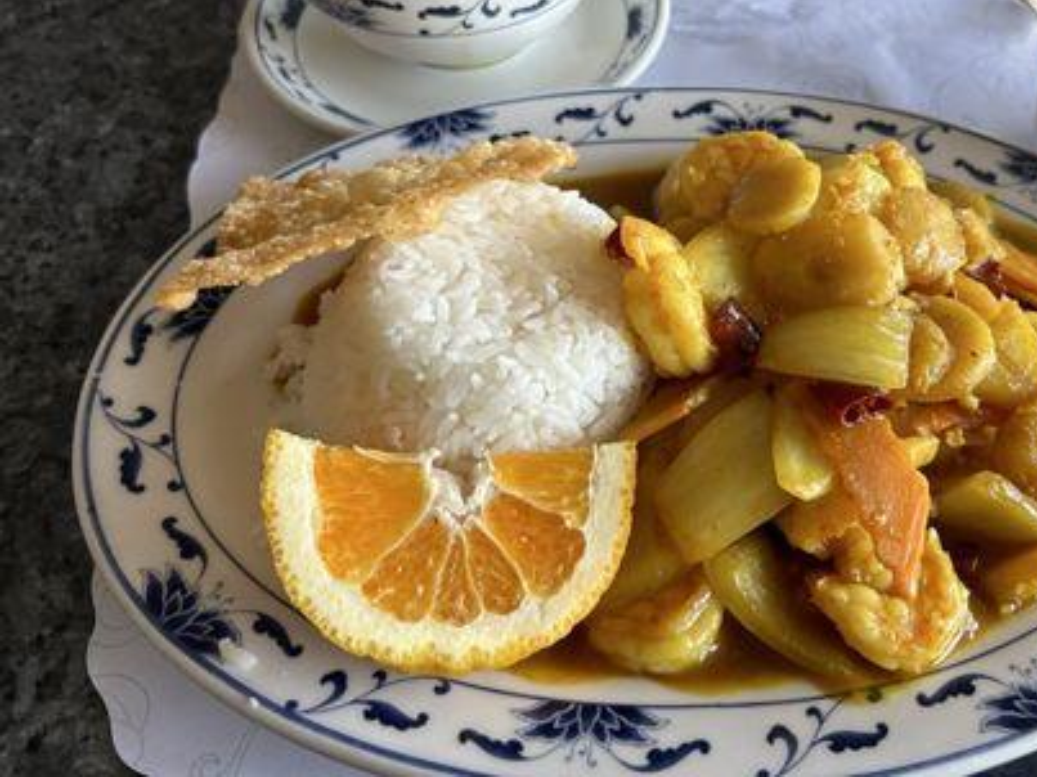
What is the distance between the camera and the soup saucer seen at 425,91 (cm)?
About 60.6 cm
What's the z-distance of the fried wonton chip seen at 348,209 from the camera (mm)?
About 506 mm
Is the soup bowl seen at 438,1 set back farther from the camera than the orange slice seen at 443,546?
Yes
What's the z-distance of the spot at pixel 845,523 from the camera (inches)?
About 18.0 in
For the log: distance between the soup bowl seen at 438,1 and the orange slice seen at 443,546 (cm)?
About 18.4 cm
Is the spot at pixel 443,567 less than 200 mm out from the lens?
No
